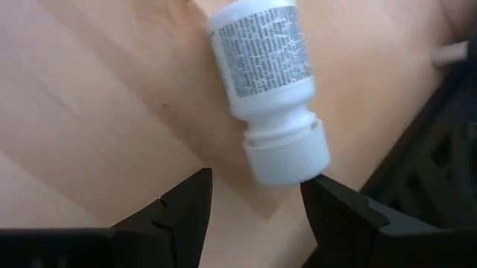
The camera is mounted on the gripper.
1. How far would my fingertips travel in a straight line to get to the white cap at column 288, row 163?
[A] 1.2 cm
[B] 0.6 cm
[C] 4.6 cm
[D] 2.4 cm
D
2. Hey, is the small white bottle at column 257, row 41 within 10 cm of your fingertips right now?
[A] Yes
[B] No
A
